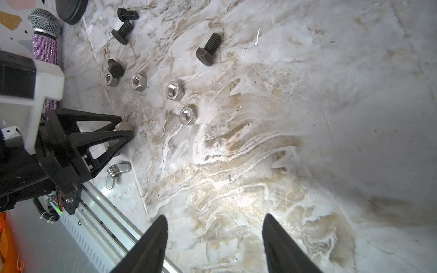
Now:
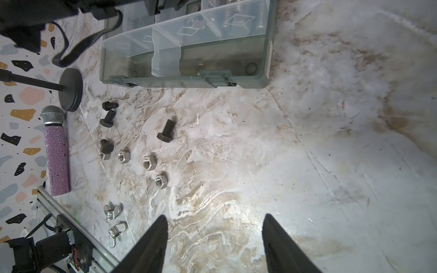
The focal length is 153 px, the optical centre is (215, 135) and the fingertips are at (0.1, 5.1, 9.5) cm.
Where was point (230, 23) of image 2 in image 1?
out of view
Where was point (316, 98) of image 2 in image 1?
out of view
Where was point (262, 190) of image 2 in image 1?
[341, 136]
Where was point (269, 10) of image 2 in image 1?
out of view
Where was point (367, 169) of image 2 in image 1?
out of view
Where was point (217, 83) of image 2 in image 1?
out of view
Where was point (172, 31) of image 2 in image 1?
out of view
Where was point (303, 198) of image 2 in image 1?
[406, 150]
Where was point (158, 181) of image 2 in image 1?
[186, 114]
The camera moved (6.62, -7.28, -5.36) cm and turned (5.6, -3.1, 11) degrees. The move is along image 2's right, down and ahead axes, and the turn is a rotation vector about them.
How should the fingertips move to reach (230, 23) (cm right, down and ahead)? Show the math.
Same point in image 1: out of view, so can't triangulate
Depth by eye ≈ 17.5 cm
Right of the camera ≈ 1.8 cm
Down from the camera ≈ -11.9 cm
Offset = (right, down, depth) − fingertips = (1.8, -11.9, 17.5) − (0.1, 5.1, 9.5) = (1.7, -17.0, 8.0) cm
Between the fingers? no
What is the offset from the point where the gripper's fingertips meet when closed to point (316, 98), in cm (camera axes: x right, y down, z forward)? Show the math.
Same point in image 1: out of view, so can't triangulate
Depth by eye ≈ 16.5 cm
Right of the camera ≈ 10.9 cm
Down from the camera ≈ -3.7 cm
Offset = (right, down, depth) − fingertips = (10.9, -3.7, 16.5) − (0.1, 5.1, 9.5) = (10.8, -8.8, 7.0) cm
Between the fingers? no
